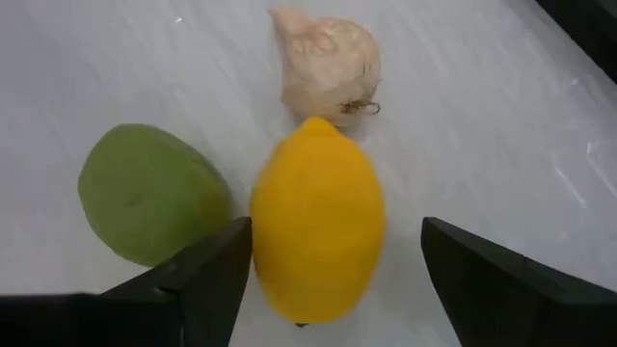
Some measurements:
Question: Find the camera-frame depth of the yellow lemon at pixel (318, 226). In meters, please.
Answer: Roughly 0.10 m.

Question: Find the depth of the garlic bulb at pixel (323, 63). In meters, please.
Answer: Roughly 0.11 m.

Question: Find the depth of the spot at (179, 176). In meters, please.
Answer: Roughly 0.11 m.

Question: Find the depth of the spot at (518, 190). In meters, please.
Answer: Roughly 0.14 m.

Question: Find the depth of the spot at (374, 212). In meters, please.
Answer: Roughly 0.10 m.

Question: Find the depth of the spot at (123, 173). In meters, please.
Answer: Roughly 0.11 m.

